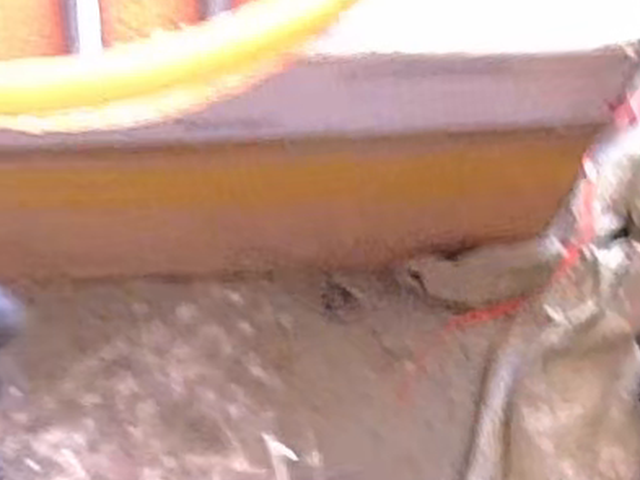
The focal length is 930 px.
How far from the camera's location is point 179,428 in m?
0.648

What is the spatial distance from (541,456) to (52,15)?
0.448 meters

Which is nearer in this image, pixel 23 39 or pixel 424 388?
pixel 23 39

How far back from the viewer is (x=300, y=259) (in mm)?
715

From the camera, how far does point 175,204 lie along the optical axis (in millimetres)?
695

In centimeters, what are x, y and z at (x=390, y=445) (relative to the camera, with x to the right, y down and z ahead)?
(5.1, 15.2, 69.3)

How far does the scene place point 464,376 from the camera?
711 millimetres

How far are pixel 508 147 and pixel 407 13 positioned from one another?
15.6 centimetres

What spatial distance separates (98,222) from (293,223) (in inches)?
5.76

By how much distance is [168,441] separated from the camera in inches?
25.16

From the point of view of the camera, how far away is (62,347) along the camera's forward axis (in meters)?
0.708

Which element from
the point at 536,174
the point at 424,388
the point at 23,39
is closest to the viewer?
the point at 23,39

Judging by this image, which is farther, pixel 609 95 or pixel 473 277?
pixel 473 277

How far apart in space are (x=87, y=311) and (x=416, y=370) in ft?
0.852

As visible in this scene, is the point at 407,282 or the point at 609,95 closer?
the point at 609,95

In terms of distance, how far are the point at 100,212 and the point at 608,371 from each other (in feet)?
1.286

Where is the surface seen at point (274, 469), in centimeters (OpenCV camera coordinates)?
(-3.1, 15.2, 61.8)

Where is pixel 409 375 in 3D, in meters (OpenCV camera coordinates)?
(0.066, 0.101, 0.699)

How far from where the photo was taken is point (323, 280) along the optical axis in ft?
2.372

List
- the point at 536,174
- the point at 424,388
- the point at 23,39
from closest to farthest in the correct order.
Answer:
the point at 23,39
the point at 536,174
the point at 424,388

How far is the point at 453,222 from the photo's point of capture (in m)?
0.672

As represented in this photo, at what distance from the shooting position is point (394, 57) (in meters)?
0.486

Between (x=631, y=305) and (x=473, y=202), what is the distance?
0.141m
